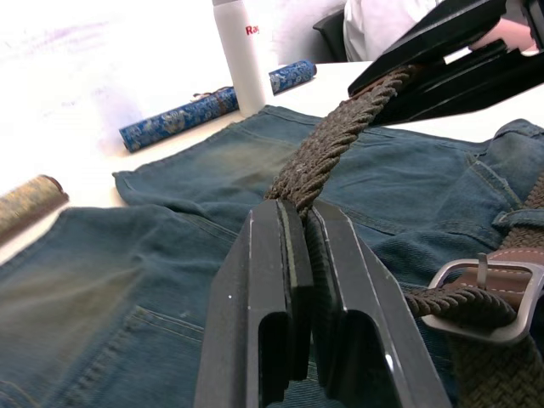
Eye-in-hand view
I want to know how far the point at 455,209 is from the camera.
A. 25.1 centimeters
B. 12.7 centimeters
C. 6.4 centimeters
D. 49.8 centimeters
A

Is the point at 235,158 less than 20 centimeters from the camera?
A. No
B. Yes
A

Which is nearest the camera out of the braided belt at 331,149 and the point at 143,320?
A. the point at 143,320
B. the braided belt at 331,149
B

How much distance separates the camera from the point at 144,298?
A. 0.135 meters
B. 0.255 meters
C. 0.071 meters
B

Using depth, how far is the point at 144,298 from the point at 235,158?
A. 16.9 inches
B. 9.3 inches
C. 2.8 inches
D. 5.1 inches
B

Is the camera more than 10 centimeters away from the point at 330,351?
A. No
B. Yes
A

